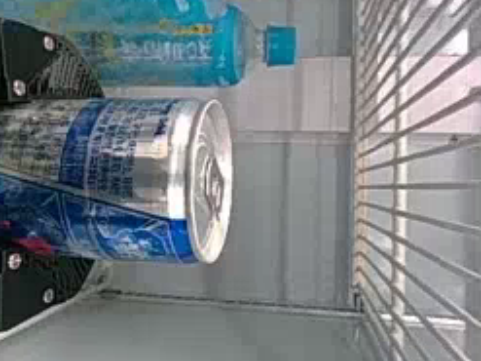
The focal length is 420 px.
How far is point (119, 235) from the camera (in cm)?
12.4
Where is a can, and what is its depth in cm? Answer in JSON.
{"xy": [94, 178], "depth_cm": 12.2}
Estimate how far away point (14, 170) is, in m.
0.126
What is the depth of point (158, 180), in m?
0.118
